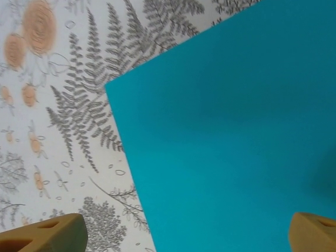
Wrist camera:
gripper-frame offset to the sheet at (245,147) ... Right 1.1 inches / up 0.7 inches / forward 1.4 inches.
